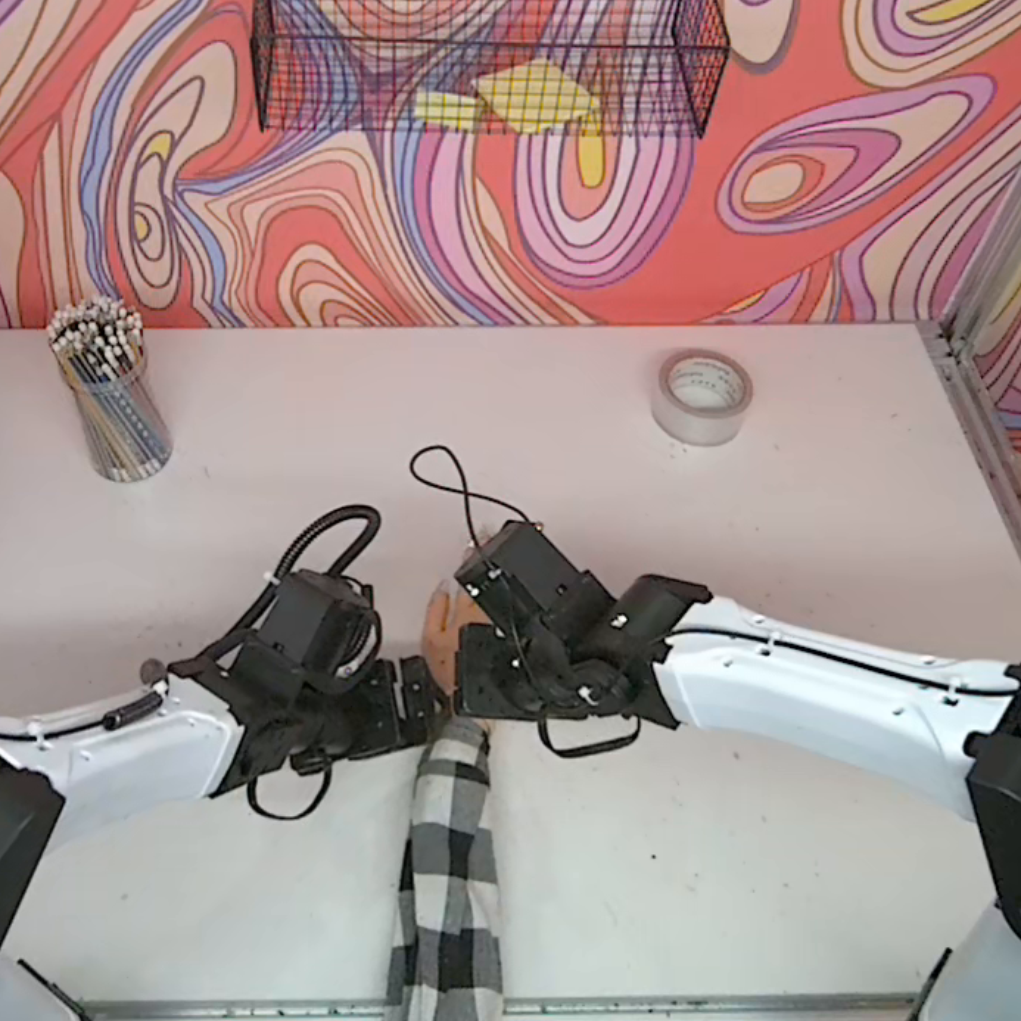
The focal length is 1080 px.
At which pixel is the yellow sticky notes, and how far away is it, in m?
(538, 97), 0.931 m
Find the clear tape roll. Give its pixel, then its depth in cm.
(702, 397), 116.2 cm
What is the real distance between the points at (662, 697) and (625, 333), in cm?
70.1
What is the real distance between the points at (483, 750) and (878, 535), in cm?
47.1
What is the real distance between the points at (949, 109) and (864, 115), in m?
0.08
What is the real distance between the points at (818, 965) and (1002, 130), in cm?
81.0
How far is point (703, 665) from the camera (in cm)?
58.8
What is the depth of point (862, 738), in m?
0.52
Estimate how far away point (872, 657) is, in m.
0.54
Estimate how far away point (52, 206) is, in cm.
114.1
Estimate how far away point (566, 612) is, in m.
0.68
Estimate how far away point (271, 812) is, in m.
0.74
